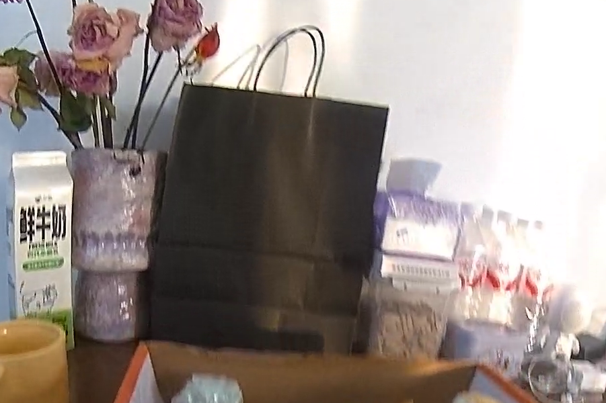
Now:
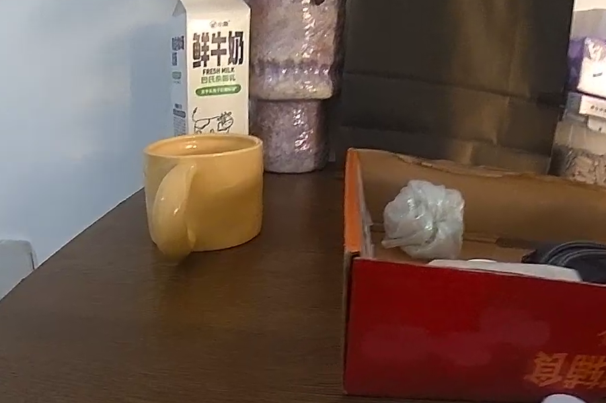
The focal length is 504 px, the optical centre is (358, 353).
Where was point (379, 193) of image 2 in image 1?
[169, 385]
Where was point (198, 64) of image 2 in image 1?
[24, 238]
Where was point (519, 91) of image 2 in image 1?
[324, 254]
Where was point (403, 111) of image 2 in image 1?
[214, 281]
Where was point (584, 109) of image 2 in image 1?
[386, 270]
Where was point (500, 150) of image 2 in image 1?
[306, 314]
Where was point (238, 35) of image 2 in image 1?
[61, 209]
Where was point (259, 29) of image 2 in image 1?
[82, 200]
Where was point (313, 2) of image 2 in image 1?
[131, 173]
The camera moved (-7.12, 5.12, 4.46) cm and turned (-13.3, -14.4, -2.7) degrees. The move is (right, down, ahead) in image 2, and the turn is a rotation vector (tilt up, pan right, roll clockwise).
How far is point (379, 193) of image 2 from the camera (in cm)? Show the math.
In image 1: (169, 385)
Lens distortion: too large to triangulate
Depth by eye ≈ 40.1 cm
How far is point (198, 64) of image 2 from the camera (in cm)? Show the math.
In image 1: (24, 238)
Lens distortion: too large to triangulate
Depth by eye ≈ 44.3 cm
